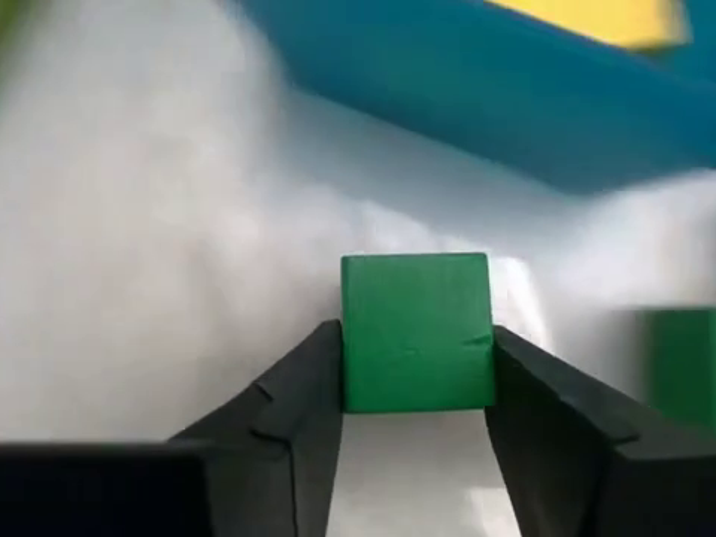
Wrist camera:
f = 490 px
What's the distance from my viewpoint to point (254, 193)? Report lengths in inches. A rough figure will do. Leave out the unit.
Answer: 5
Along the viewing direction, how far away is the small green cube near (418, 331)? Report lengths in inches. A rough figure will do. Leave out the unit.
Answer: 4
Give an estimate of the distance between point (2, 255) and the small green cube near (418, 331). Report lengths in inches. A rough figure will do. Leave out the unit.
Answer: 5
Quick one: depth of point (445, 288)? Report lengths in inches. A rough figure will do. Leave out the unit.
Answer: 4
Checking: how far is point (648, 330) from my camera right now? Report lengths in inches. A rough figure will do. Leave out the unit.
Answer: 5
